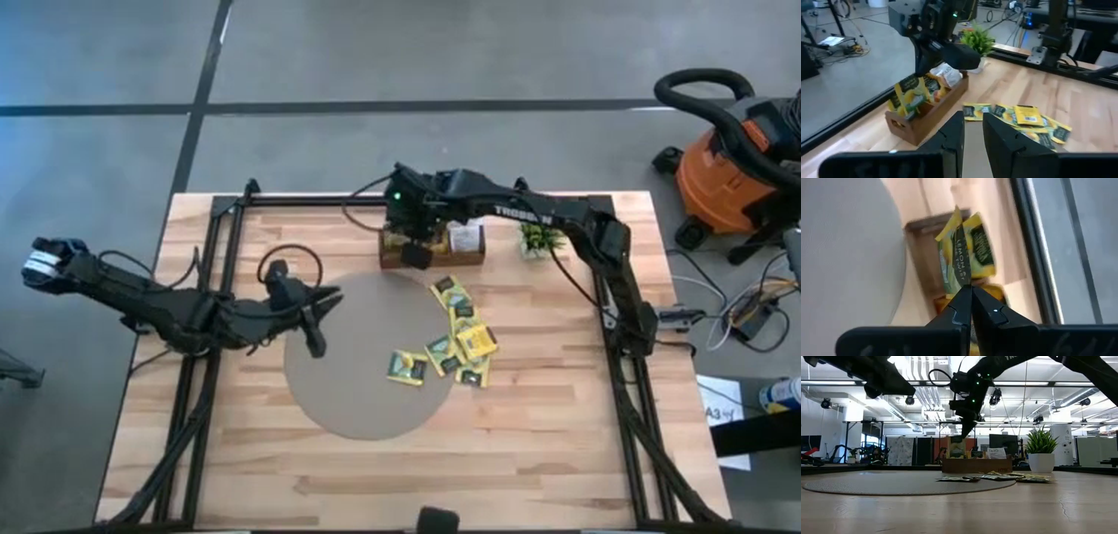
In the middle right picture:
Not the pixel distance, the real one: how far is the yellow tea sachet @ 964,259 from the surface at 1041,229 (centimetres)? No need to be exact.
19
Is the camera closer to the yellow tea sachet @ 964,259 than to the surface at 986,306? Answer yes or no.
no
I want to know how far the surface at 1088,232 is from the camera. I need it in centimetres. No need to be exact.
137
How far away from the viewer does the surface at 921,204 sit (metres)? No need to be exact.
0.23
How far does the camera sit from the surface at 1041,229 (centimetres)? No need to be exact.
25
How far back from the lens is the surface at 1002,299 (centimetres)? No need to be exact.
17
